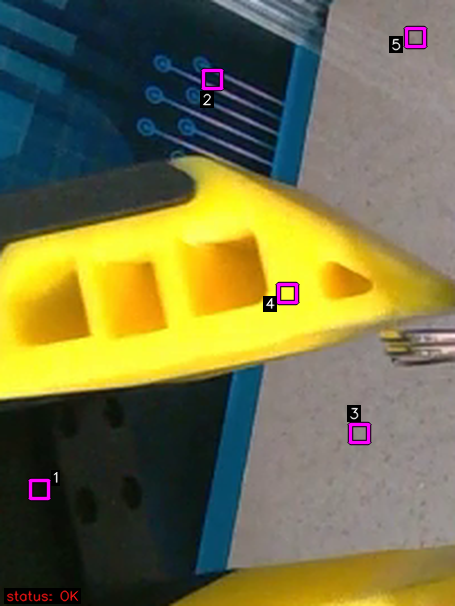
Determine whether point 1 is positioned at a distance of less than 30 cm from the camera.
Yes
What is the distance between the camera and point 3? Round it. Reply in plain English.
Somewhere near 58 cm.
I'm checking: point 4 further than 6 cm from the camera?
Yes
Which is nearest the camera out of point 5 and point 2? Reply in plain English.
Point 5, by the look of it.
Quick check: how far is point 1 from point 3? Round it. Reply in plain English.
Just about 45 cm.
